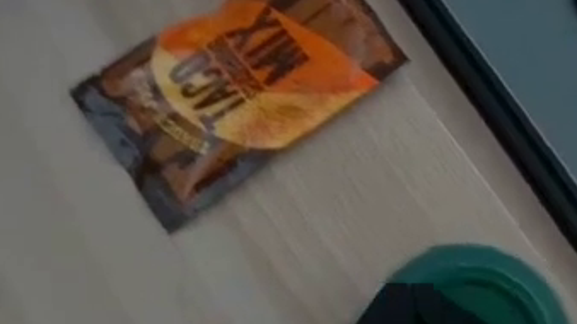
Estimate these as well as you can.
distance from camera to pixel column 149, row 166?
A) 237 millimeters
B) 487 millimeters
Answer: A) 237 millimeters
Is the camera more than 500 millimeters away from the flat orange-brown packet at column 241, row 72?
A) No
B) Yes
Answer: A) No
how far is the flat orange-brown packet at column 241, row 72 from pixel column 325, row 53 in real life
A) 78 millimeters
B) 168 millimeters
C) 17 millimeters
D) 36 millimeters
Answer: D) 36 millimeters
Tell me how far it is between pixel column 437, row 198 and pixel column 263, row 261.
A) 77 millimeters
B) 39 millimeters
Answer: A) 77 millimeters
